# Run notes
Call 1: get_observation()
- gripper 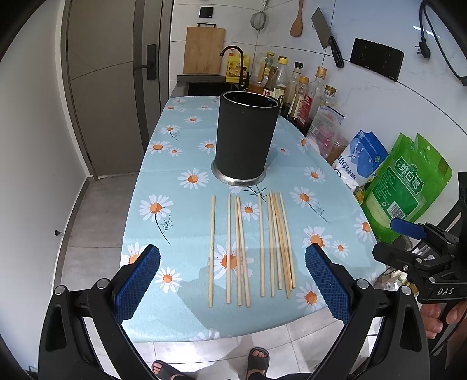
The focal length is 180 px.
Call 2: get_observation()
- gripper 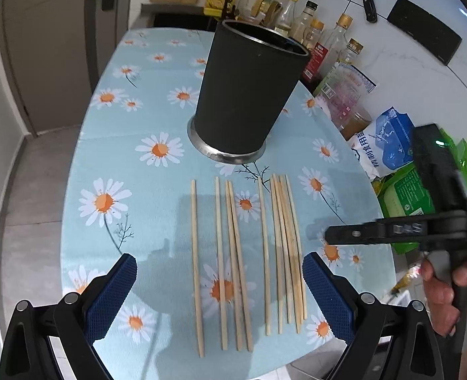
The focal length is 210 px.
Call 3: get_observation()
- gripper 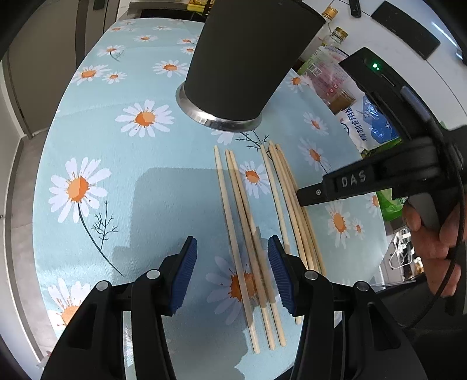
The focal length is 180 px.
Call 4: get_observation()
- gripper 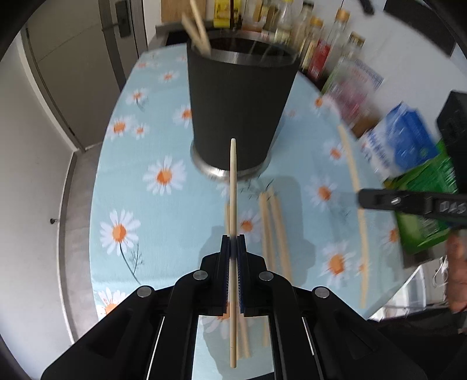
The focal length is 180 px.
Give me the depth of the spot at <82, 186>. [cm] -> 113.0 cm
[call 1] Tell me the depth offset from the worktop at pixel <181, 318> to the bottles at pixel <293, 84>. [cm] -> 38.5 cm
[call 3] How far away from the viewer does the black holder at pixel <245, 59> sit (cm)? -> 12.5 cm
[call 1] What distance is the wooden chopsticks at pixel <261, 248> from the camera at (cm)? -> 26.8 cm
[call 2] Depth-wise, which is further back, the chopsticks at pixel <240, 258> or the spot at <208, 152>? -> the spot at <208, 152>
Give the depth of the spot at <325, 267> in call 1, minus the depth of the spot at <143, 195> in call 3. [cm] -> -4.8 cm
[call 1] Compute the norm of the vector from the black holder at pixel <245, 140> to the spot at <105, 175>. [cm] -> 182.6 cm
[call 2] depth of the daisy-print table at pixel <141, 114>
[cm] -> 27.9 cm
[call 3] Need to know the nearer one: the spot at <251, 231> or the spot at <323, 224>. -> the spot at <251, 231>
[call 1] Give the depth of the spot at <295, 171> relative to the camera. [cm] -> 42.4 cm
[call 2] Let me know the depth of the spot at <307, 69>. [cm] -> 46.0 cm
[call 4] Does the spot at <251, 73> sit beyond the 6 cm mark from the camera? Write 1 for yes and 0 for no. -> 1
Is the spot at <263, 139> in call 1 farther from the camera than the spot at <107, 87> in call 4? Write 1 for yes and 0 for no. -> 0
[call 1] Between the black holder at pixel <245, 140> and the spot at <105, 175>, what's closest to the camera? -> the black holder at pixel <245, 140>
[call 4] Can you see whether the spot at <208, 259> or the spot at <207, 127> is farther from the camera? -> the spot at <207, 127>
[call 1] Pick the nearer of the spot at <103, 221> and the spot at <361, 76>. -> the spot at <361, 76>
